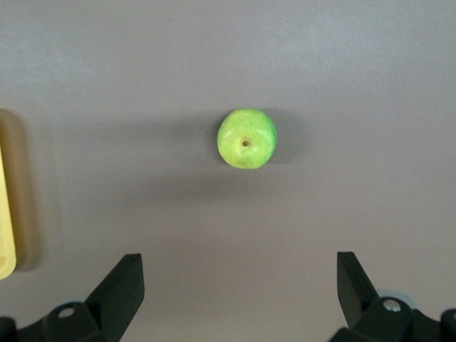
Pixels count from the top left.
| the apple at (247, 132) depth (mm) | 417 |
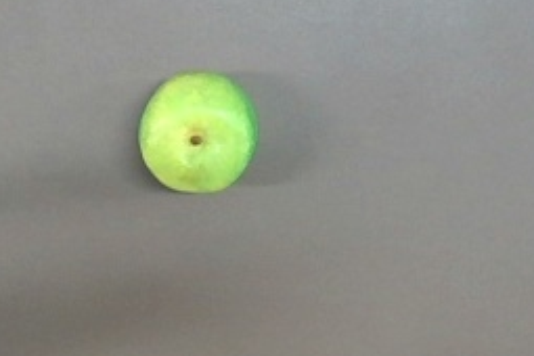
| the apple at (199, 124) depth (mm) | 521 |
